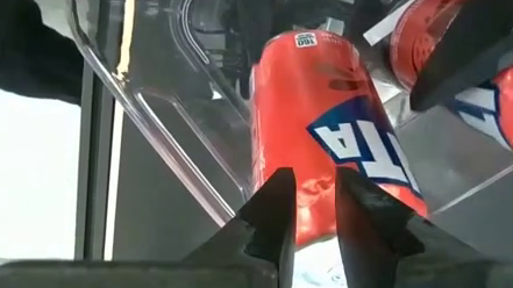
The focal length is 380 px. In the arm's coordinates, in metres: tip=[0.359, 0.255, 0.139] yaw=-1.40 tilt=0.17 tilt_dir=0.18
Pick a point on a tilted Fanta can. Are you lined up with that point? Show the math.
Tilted Fanta can: at (334, 130)
Going straight down, the gripper lands at: (308, 176)
Gap right in the image: about 0.009 m
Gap up in the image: about 0.012 m
Image right, in the arm's axes = (cos(yaw), sin(yaw)) = (cos(-1.40), sin(-1.40)) = (0.170, -0.985)
Image up, in the arm's axes = (-sin(yaw), cos(yaw)) = (0.985, 0.170)
Move = gap right * image right + gap up * image up = 0.009 * (0.170, -0.985) + 0.012 * (0.985, 0.170) = (0.013, -0.007) m
Goal = tip + move = (0.359, 0.255) + (0.013, -0.007) = (0.372, 0.248) m
Length of the move = sqrt(0.013^2 + (-0.007)^2) = 0.015 m
Lined up (within 0.02 m)? 0.015 < 0.02, so yes
